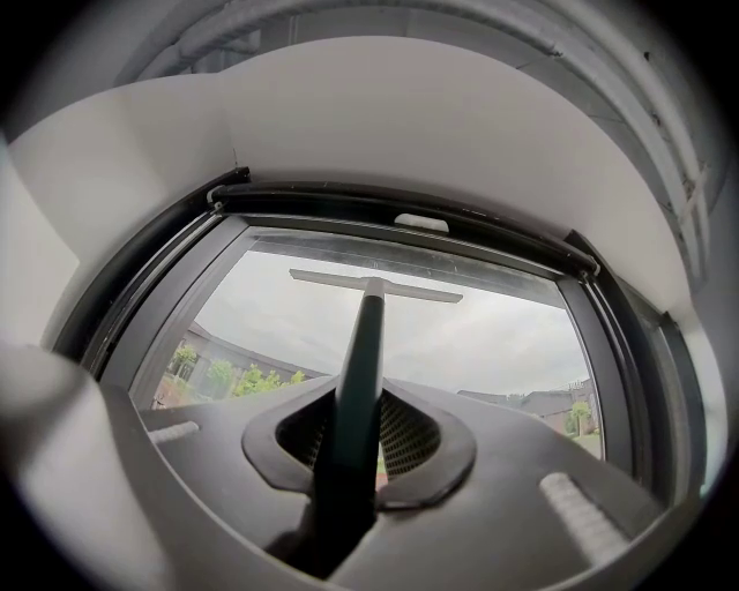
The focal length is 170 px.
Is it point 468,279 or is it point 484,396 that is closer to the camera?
point 484,396

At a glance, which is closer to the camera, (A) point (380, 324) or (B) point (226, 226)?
(A) point (380, 324)

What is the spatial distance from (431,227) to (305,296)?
0.716ft

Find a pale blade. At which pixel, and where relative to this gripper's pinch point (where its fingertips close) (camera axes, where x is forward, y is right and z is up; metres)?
[375, 286], offset (0.040, 0.015, 0.056)

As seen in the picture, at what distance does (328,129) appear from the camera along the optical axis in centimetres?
27.6

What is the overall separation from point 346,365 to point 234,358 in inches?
8.29

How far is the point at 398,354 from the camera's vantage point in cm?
22.7

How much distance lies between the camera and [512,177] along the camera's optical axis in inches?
10.54

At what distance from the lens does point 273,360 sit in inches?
7.91

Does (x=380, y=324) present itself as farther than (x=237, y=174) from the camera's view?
No

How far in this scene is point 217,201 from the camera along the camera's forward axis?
260 millimetres

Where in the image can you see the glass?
(485,335)

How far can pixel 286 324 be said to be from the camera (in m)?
0.243

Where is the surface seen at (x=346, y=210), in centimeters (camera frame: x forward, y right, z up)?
(24.9, -2.8, 12.1)

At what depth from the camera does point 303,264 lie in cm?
30.6

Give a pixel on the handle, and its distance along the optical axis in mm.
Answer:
[364, 358], 95 mm

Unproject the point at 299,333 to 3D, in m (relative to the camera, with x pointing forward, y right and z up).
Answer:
(0.237, -0.095, -0.061)

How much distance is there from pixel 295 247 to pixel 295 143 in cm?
23.9

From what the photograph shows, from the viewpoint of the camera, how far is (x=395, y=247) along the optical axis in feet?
1.105

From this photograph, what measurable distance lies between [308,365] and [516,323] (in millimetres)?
346
